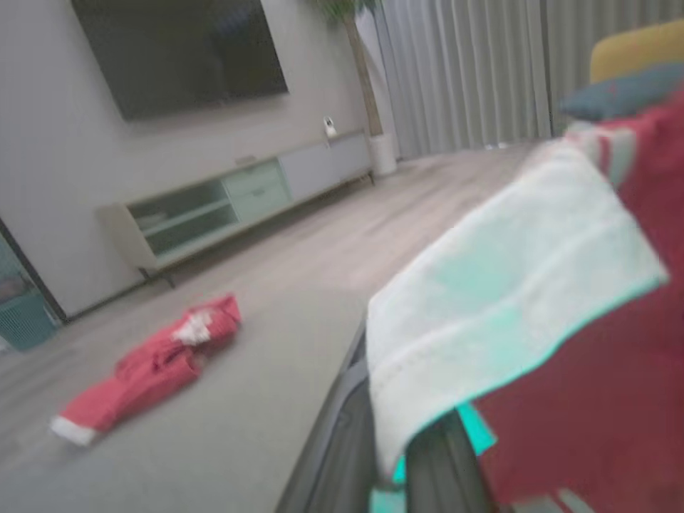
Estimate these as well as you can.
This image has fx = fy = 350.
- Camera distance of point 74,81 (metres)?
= 2.00
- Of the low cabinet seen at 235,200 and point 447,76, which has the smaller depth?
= low cabinet seen at 235,200
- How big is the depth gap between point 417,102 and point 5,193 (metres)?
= 2.00
